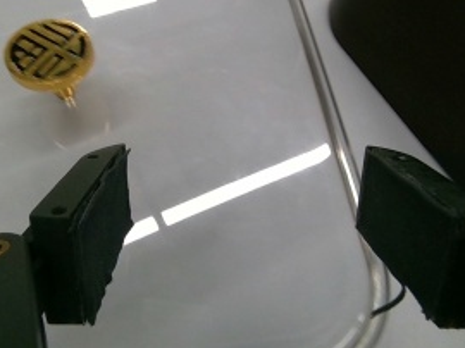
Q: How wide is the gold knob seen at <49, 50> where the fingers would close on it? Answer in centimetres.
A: about 3.4cm
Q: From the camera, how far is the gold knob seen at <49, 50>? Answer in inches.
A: about 5.7in
